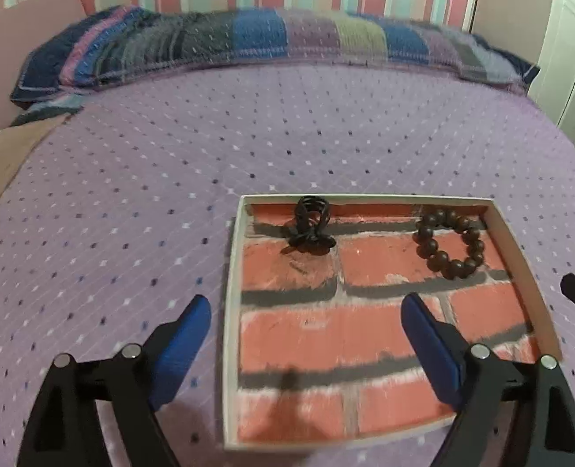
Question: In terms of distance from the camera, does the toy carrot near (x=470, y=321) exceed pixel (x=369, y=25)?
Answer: not in frame

Question: For this image, determine the depth of pixel (x=435, y=269).
Answer: 26.5 cm

